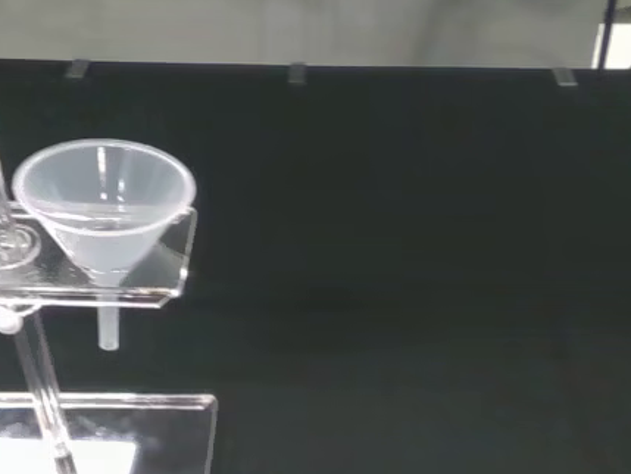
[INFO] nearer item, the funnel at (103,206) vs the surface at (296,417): funnel at (103,206)
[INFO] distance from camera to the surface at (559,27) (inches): 53
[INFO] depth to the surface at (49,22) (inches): 51
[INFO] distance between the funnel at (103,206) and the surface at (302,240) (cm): 31
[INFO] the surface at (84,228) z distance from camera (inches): 17
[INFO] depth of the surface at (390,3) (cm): 130
